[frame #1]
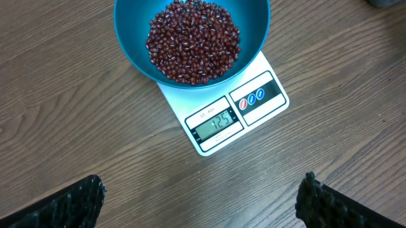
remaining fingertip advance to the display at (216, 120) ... 18.9 centimetres
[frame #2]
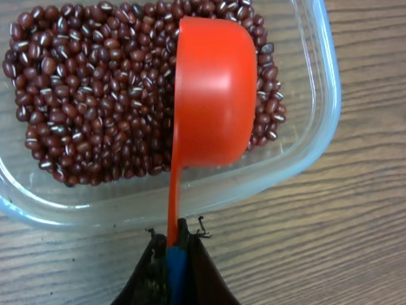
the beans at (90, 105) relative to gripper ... 4.7 centimetres to the left, 3.2 centimetres up and 6.3 centimetres forward
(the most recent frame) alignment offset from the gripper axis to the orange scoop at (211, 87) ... 1.0 centimetres to the right and 4.8 centimetres up
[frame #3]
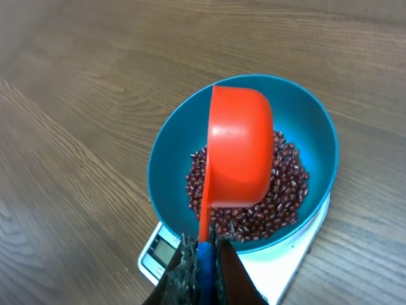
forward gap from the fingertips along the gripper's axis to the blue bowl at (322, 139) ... 14.7 centimetres
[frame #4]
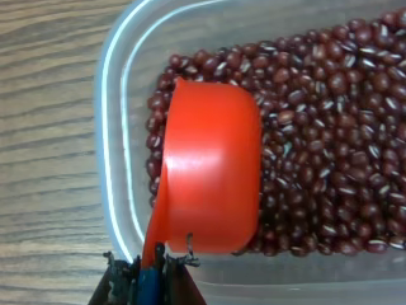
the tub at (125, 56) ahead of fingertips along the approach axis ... 6.7 centimetres
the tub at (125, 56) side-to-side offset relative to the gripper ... 1.2 centimetres to the left
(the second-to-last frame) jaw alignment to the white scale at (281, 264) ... 6.3 centimetres to the right and 13.1 centimetres down
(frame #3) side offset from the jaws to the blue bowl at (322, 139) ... 9.3 centimetres to the right
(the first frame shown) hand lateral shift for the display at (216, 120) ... 1.7 centimetres to the right
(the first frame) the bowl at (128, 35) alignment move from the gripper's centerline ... 8.6 centimetres to the left and 5.0 centimetres up
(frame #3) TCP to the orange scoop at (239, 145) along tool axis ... 3.0 centimetres
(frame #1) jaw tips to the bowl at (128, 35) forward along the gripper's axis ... 18.3 centimetres
